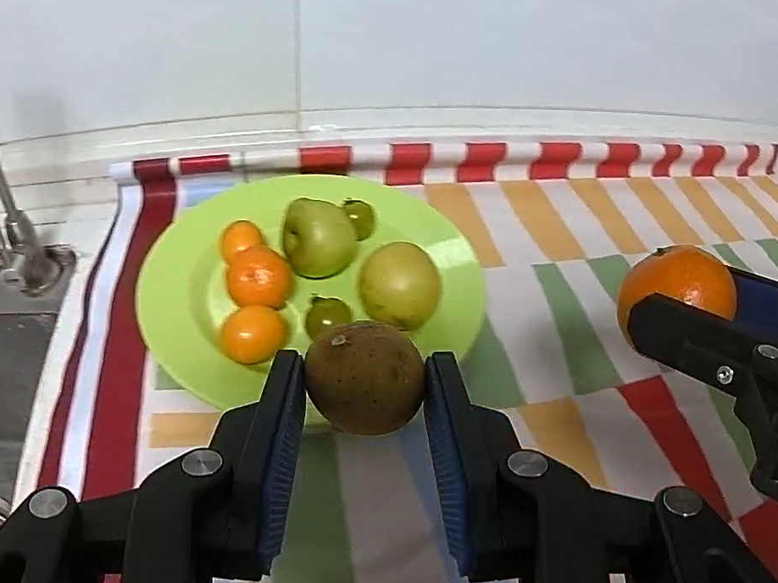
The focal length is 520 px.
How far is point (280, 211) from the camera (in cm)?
38.8
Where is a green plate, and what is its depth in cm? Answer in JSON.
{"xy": [183, 302], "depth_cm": 30.9}
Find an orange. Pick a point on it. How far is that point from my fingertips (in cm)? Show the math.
Where the fingertips would meet: at (362, 370), depth ≈ 13.1 cm
Orange: at (253, 333), depth ≈ 27.5 cm
Ahead = object depth - fingertip depth = 27.5 - 13.1 = 14.4 cm
Right of the fingertips ≈ -5.9 cm
Down from the fingertips ≈ 1.9 cm
Straight-line distance = sqrt(ahead^2 + right^2 + down^2) = sqrt(14.4^2 + (-5.9)^2 + 1.9^2) = 15.7 cm
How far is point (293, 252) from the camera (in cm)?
32.6
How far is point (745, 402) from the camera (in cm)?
9.9
